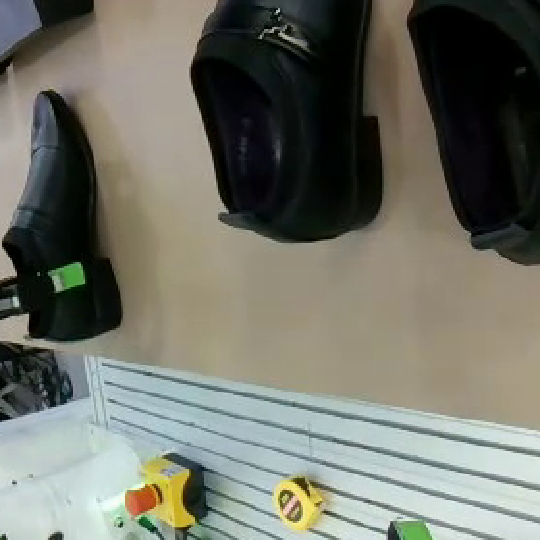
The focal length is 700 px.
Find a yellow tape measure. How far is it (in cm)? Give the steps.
Position in the image: (296, 498)
Edge pixels: (279, 484), (315, 519)
Apparent size = sqrt((315 - 279)^2 + (519 - 484)^2) = 50 px
True size: about 5.7 cm
Distance from the camera = focal length * true size / apparent size = 700 * 5.7 / 50 = 79.8 cm
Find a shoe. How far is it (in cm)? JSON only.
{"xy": [284, 45], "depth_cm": 37.6}
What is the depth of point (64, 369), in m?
3.25
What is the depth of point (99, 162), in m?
0.71
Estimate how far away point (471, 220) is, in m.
0.30
